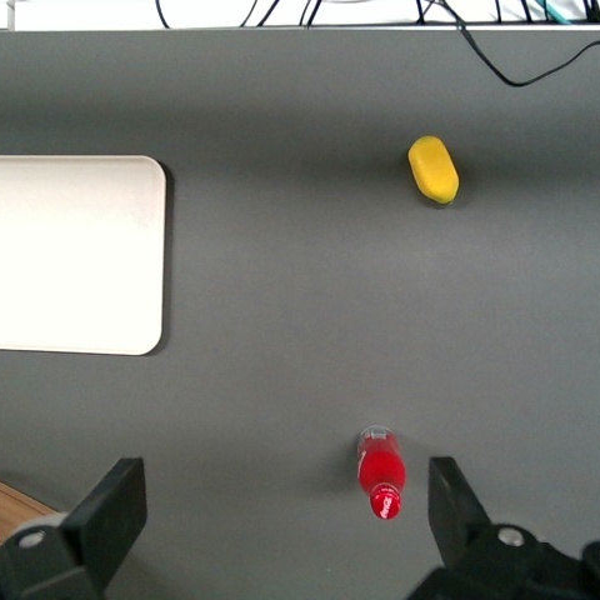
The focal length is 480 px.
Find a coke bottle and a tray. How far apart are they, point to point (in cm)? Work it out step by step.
Coke bottle: pixel (381, 474), depth ~ 49.4 cm
Tray: pixel (34, 253), depth ~ 66.3 cm
Offset in the image plane ~ 51.8 cm
Depth offset = 66.3 - 49.4 = 16.9 cm
Straight-line distance = sqrt(offset in the image plane**2 + depth offset**2) = sqrt(51.8**2 + 16.9**2) = 54.5 cm
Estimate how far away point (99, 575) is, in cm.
11.4
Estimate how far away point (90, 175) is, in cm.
65.6
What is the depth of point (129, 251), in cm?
65.3
